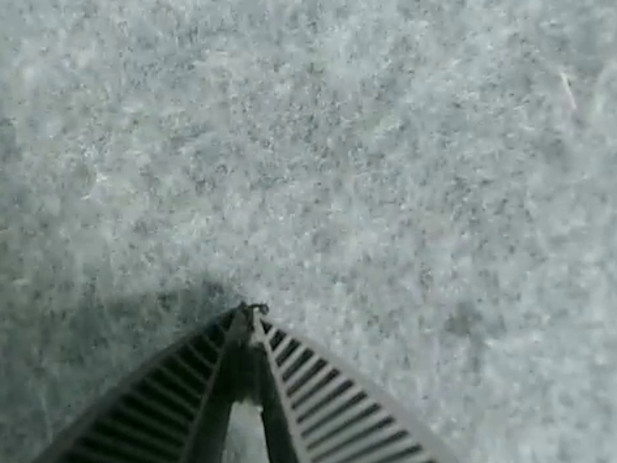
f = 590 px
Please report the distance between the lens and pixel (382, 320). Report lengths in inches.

~5.1 in

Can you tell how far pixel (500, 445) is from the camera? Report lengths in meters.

~0.127 m

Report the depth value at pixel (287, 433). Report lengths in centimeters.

~9.0 cm

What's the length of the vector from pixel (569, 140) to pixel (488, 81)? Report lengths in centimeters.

~2.2 cm

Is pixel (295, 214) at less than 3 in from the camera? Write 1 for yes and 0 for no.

0

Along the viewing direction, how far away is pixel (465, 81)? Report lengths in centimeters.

~13.3 cm

